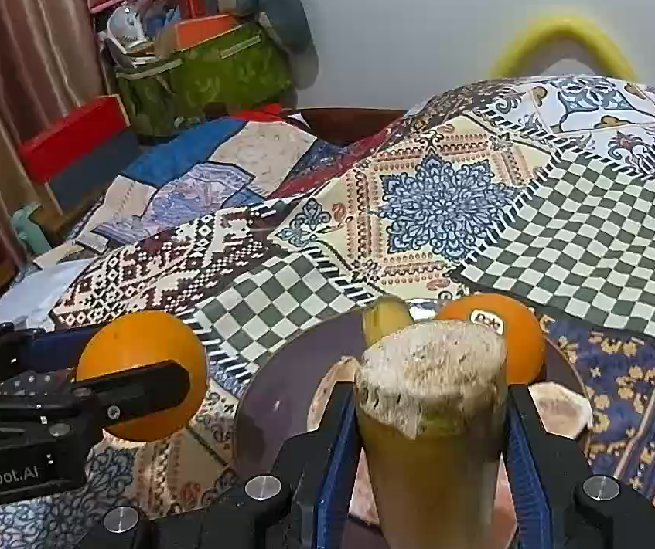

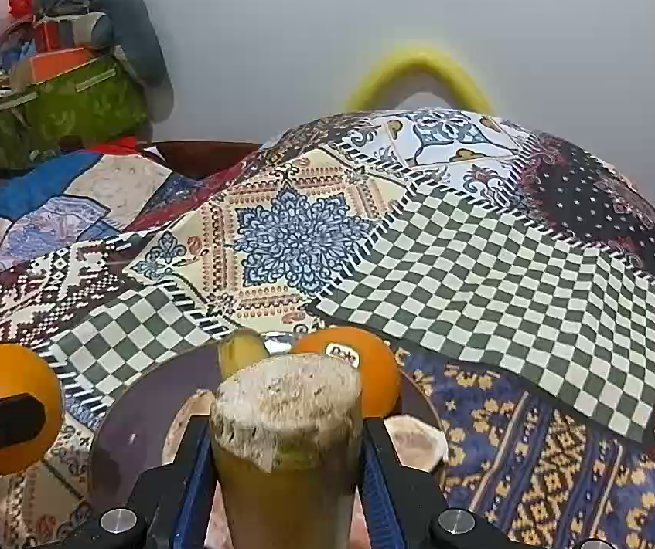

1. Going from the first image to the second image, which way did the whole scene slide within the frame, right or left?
left
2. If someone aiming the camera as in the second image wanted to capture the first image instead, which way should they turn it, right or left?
left
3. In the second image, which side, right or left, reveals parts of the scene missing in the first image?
right
